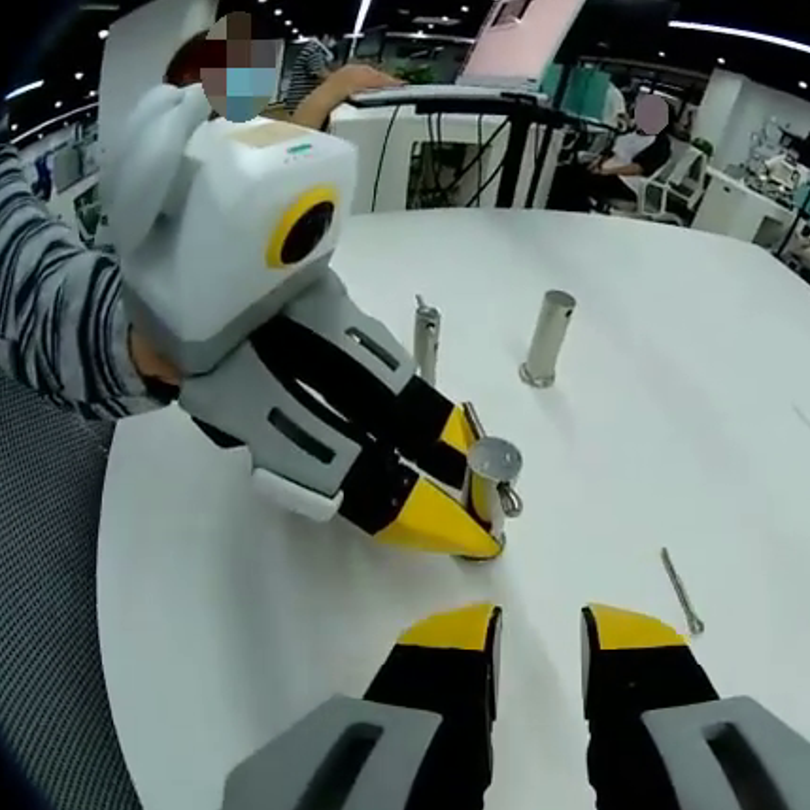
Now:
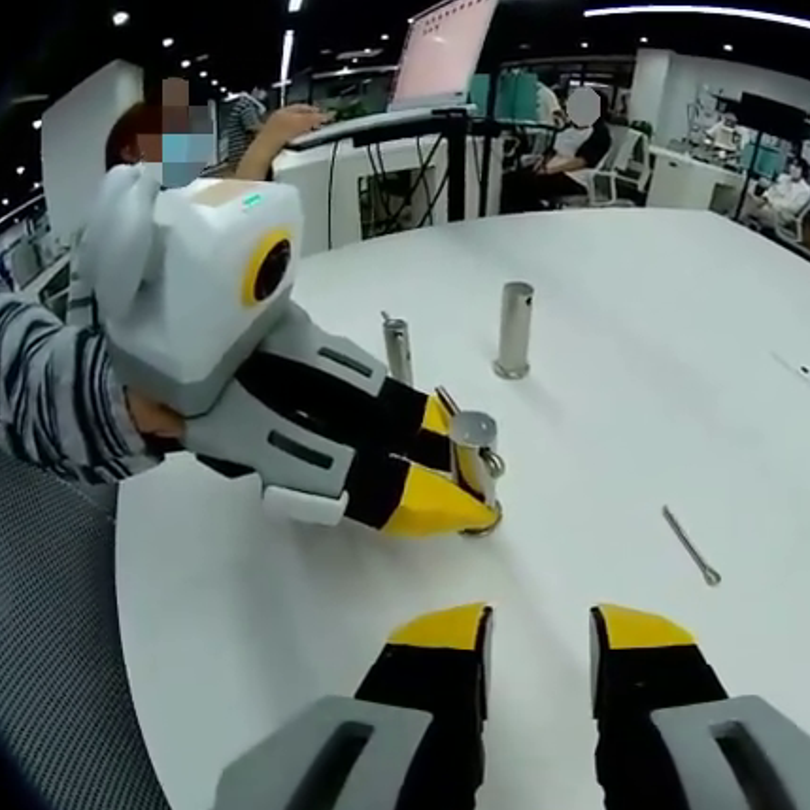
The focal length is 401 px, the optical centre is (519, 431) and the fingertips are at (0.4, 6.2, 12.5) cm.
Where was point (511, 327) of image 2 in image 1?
[545, 336]
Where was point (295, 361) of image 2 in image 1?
[319, 336]
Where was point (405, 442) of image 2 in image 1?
[418, 449]
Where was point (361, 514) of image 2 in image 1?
[355, 516]
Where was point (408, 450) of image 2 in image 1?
[420, 457]
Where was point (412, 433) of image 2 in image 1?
[428, 441]
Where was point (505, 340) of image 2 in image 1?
[536, 348]
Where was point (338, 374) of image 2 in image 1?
[363, 361]
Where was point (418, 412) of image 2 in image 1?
[439, 420]
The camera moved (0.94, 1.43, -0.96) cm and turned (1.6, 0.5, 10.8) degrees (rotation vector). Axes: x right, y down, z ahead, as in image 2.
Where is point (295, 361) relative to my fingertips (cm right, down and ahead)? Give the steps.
In image 1: (319, 336)
Lens distortion: too large to triangulate
Depth ≈ 14.6 cm
Right of the camera ≈ -9.3 cm
Down from the camera ≈ -2.9 cm
From the fingertips = (right, down, depth) - fingertips = (-9.3, -2.9, 14.6) - (0.4, 6.2, 12.5) = (-9.7, -9.1, 2.1) cm
Would closing now pinch that exact spot? no
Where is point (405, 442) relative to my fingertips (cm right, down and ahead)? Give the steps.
In image 1: (418, 449)
Lens distortion: small
Without the rotation = (418, 449) rotated by (-1.6, -0.5, -10.8) degrees = (420, 479)
Disparity in y = 479 - 442 = 37 px
Pixels from centre = 479 - 431 = 48 px
Depth = (focal length × move down - pixels from centre × move ahead) / disparity = (401 × 1.43 - 48 × (-0.96)) / 37 = (573.43 - (-46.08)) / 37 = 619.51 / 37 = 16.7 cm
Right of the camera ≈ -4.9 cm
Down from the camera ≈ 0.5 cm
From the fingertips = (right, down, depth) - fingertips = (-4.9, 0.5, 16.7) - (0.4, 6.2, 12.5) = (-5.3, -5.7, 4.2) cm
Would closing now pinch that exact spot? no
